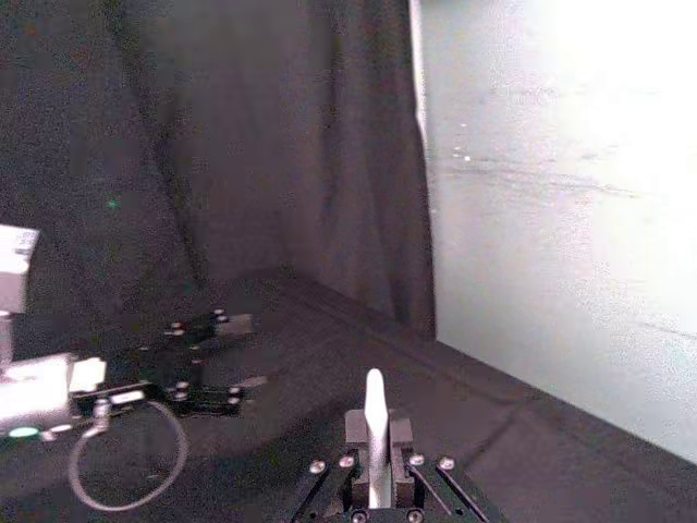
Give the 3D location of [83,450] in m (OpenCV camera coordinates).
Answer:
(-0.283, 0.202, 0.454)

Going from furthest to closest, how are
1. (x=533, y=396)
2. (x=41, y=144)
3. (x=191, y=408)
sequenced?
(x=41, y=144) > (x=533, y=396) > (x=191, y=408)

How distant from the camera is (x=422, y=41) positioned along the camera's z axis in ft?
2.630

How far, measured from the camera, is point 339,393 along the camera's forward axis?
0.494 metres

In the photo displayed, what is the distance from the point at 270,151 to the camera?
81.9 centimetres

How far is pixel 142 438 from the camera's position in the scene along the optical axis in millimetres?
461

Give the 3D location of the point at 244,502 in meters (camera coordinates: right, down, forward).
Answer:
(-0.091, 0.212, 0.374)

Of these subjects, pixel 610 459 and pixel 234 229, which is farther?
pixel 234 229

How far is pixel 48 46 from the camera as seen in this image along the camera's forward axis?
0.614 meters

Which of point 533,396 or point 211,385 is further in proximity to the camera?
point 211,385

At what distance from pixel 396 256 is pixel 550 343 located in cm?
34.5

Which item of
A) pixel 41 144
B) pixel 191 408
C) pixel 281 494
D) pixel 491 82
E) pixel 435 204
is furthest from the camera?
pixel 435 204

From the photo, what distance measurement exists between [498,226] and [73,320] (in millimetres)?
778

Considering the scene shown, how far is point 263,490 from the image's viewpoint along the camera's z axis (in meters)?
0.383

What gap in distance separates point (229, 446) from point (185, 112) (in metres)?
0.561

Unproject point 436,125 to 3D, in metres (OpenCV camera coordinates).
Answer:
(0.173, -0.267, 0.838)

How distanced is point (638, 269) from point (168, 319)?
0.751m

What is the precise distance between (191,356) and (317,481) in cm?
28.8

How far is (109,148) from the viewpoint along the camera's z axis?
69.1 cm

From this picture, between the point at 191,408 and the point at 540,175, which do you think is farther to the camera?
the point at 540,175

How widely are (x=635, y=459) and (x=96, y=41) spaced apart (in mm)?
846

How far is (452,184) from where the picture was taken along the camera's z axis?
0.853 metres

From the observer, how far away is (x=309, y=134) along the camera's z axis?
0.827 m
